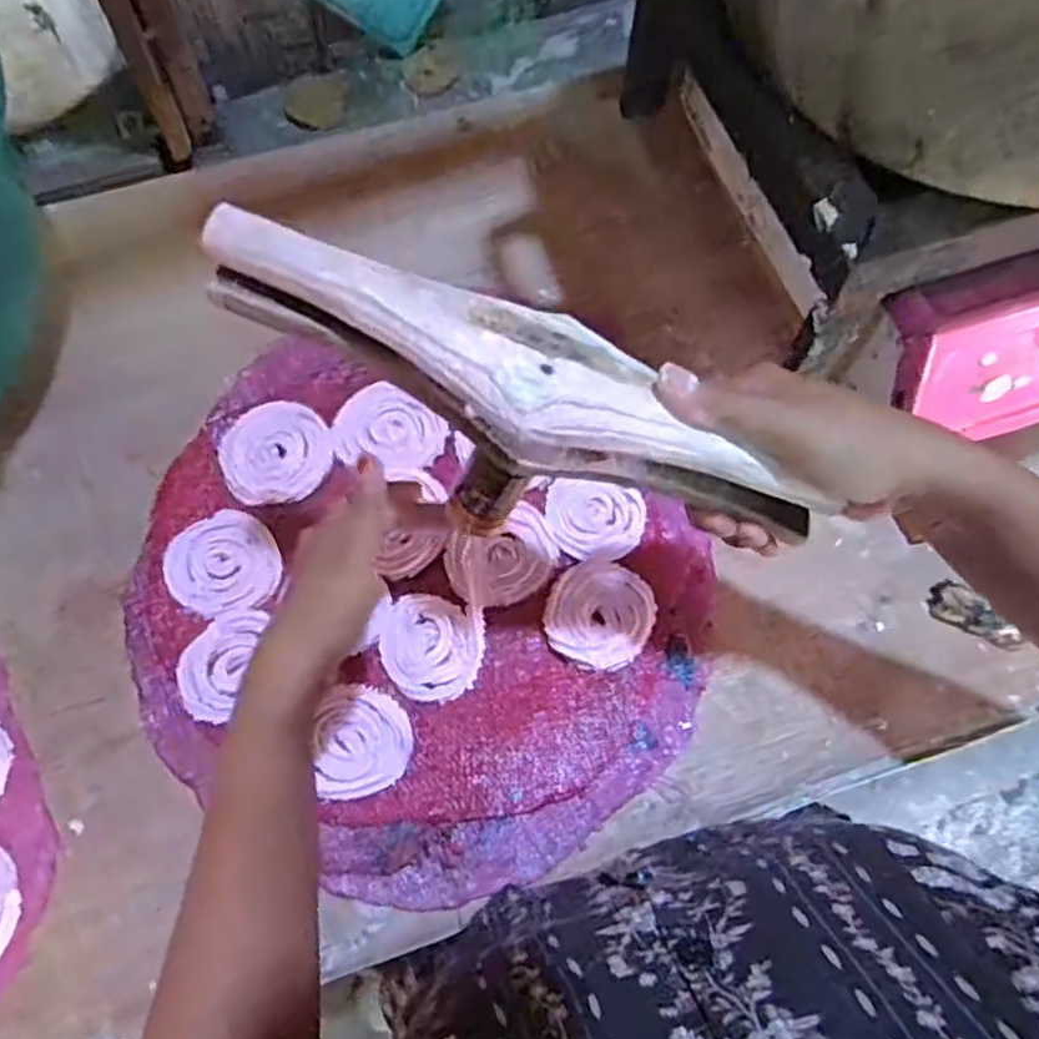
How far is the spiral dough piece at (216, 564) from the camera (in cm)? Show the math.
Opposite edges: (162, 565), (284, 566)
True span ~ 8.3 cm
Span in the image = sqrt((284 - 162)**2 + (566 - 565)**2) = 122 px
Focal length ~ 780 px
Distance = focal length * true span / span in the image = 780 * 8.3 / 122 = 53.1 cm
